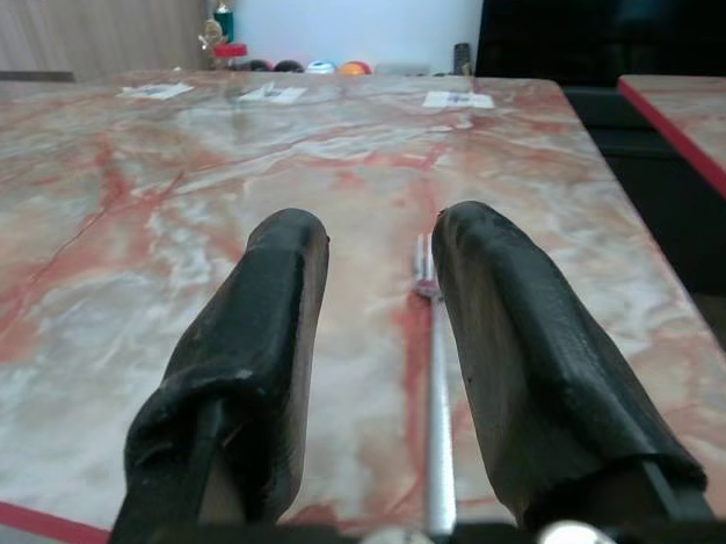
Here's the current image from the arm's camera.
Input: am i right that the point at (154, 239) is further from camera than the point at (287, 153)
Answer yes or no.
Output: No.
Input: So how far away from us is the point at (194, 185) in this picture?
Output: About 16.8 inches.
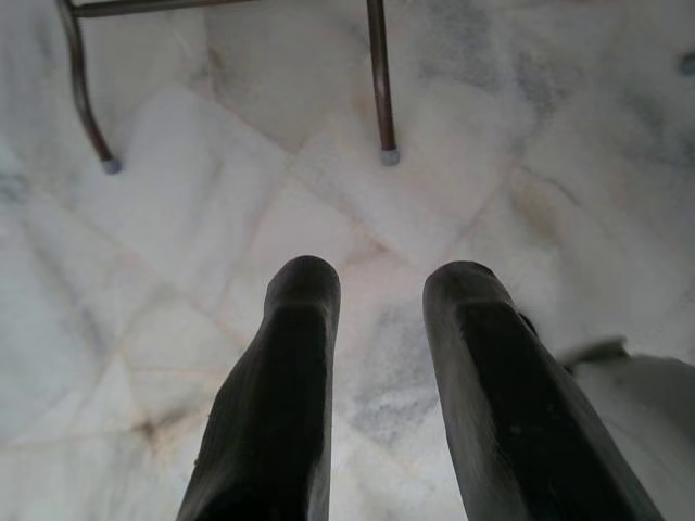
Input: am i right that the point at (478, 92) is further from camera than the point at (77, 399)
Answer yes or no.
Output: No.
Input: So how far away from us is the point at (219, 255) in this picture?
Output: About 27.3 inches.
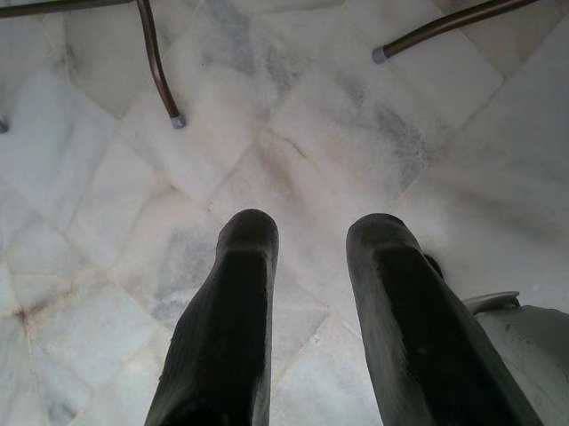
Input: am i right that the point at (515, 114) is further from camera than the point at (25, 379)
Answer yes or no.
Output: No.
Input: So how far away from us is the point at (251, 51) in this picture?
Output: About 27.4 inches.
